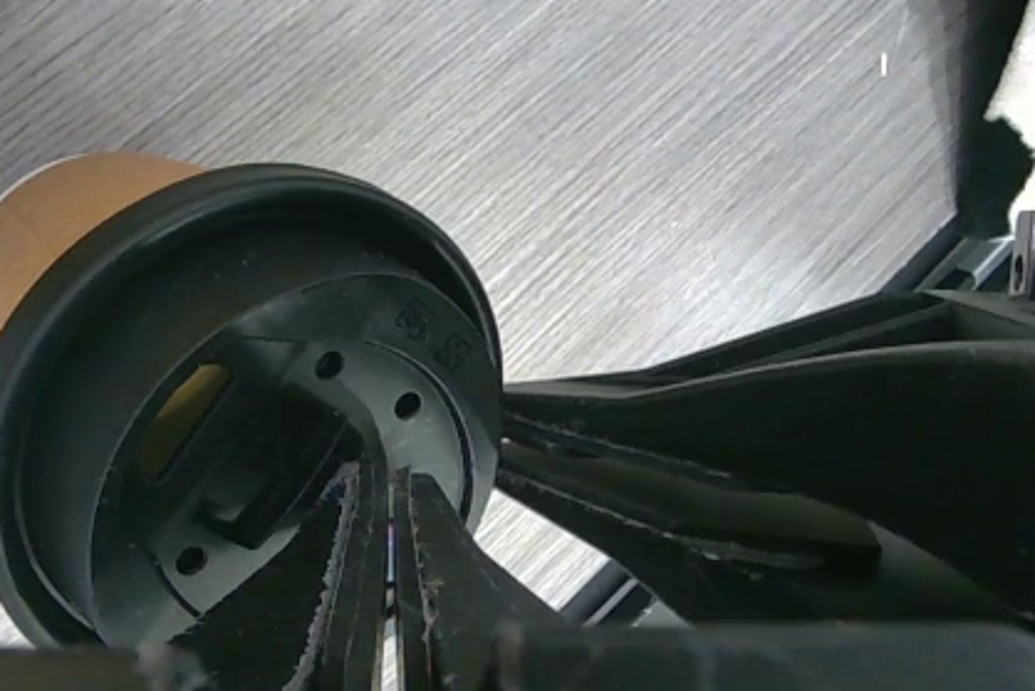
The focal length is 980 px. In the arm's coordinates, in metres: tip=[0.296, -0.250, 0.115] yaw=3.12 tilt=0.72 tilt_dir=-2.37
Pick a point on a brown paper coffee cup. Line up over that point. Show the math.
Brown paper coffee cup: pixel (8, 248)
Going straight down, the gripper lands at: (155, 298)
Gap right in the picture ≈ -0.038 m
Gap up in the picture ≈ 0.028 m
Picture right, in the arm's axes = (cos(yaw), sin(yaw)) = (cos(3.12), sin(3.12)) = (-1.000, 0.022)
Picture up, in the arm's axes = (-sin(yaw), cos(yaw)) = (-0.022, -1.000)
Move = gap right × picture right + gap up × picture up = -0.038 × (-1.000, 0.022) + 0.028 × (-0.022, -1.000) = (0.037, -0.029) m
Target = tip + move = (0.296, -0.250) + (0.037, -0.029) = (0.333, -0.279) m
Distance to move = √(0.037² + (-0.029)²) = 0.047 m
Lined up before moving (within 0.02 m)? 0.047 ≥ 0.02, so no
